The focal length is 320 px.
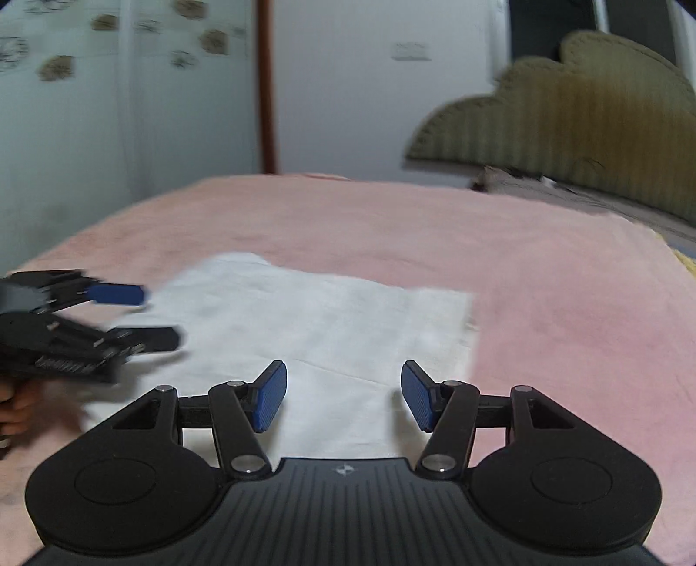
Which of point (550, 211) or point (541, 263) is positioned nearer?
point (541, 263)

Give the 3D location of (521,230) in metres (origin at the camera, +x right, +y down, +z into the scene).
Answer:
(0.279, -0.105, 0.469)

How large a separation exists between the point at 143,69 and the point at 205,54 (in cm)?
40.9

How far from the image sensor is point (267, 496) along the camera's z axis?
4.8cm

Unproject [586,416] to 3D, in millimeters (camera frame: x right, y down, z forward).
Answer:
(194, 100, 199)

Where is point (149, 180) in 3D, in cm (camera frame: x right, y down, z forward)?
(-80.1, -45.1, 104.3)

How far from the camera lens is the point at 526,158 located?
1220mm

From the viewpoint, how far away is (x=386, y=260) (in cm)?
40.4

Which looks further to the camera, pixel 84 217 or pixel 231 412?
pixel 84 217

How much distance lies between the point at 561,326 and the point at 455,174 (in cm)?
128.9

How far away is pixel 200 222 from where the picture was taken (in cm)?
54.2

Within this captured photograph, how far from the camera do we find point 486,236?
0.45 m

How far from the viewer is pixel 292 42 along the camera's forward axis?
4.200 feet

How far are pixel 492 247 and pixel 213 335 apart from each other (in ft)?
1.23

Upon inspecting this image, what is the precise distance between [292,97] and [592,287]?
5.407 feet

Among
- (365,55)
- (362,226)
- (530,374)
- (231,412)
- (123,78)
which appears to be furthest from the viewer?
(365,55)

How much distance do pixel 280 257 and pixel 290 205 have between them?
20.3cm

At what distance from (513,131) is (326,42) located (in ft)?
3.30

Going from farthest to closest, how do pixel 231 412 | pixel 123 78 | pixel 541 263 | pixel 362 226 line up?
pixel 123 78, pixel 362 226, pixel 541 263, pixel 231 412

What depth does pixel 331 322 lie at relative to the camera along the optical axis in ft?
0.93

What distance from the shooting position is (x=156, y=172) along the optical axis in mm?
1069

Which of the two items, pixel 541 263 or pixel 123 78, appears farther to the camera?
pixel 123 78

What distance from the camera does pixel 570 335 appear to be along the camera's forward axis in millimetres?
278
